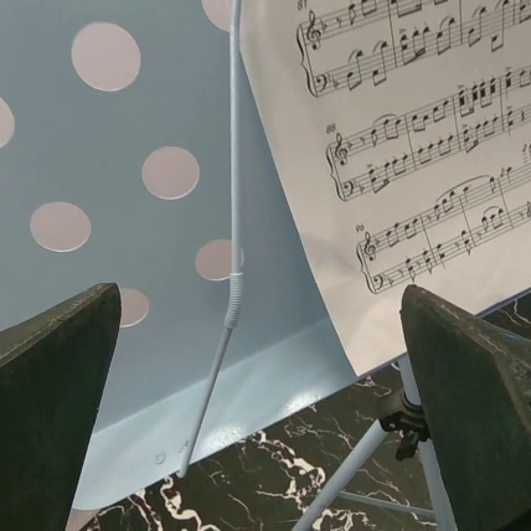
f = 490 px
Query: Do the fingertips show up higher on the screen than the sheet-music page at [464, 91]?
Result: nope
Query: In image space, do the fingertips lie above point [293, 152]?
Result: nope
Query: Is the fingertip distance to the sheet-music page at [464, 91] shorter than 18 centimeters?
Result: yep
